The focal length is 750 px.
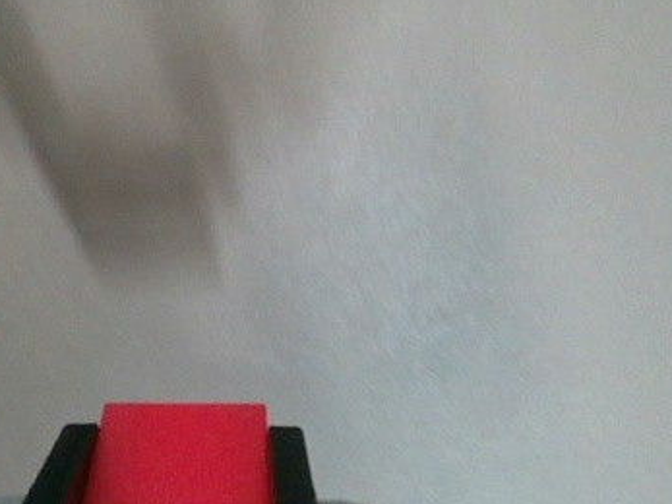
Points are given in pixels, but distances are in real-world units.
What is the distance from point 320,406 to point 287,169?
7.7 centimetres

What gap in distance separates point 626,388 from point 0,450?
0.19 m

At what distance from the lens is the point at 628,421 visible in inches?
9.36

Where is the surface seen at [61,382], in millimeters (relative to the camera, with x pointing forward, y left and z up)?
(222, 84, -40)

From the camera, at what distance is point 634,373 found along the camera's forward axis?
0.23m

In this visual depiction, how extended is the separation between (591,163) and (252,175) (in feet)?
0.28

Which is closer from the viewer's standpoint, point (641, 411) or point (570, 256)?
point (570, 256)

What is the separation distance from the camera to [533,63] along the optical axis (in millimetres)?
186

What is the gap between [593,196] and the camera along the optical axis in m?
0.20

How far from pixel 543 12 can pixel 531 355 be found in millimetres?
97

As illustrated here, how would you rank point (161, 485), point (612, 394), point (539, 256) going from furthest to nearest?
1. point (612, 394)
2. point (539, 256)
3. point (161, 485)

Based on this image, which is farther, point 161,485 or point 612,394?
point 612,394

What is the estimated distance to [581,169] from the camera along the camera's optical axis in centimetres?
20.0

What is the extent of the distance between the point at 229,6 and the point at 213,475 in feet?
0.35

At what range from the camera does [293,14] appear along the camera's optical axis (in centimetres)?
17.7

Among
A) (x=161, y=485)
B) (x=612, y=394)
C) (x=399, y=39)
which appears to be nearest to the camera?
(x=161, y=485)

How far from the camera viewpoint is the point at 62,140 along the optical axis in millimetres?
187

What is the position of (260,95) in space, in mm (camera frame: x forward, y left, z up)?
(186, 19, 39)

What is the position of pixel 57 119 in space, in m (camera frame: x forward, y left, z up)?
(0.185, 0.072, 0.034)

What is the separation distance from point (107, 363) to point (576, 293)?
0.443 feet

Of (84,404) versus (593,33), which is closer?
(593,33)

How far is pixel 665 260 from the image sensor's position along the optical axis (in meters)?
0.21

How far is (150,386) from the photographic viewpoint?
22.4 cm
